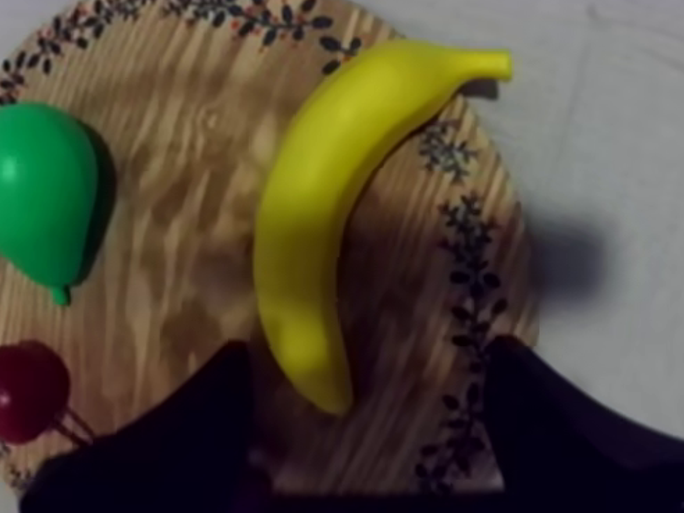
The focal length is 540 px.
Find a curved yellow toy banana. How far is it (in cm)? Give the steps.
Location: (324, 199)
Opposite edges: (274, 357), (428, 43)
Size in pixels = √((428 − 274)² + (357 − 43)²) = 350 px
Physical size ≈ 13.6 cm
Distance = focal length × physical size / size in pixels = 540 × 13.6 / 350 = 21.0 cm
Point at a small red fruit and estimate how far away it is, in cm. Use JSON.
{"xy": [18, 389], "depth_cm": 21.3}
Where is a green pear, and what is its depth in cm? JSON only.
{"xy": [25, 185], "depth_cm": 18.7}
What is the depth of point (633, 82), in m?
0.212
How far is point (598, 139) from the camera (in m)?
0.216
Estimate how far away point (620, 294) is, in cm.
21.9
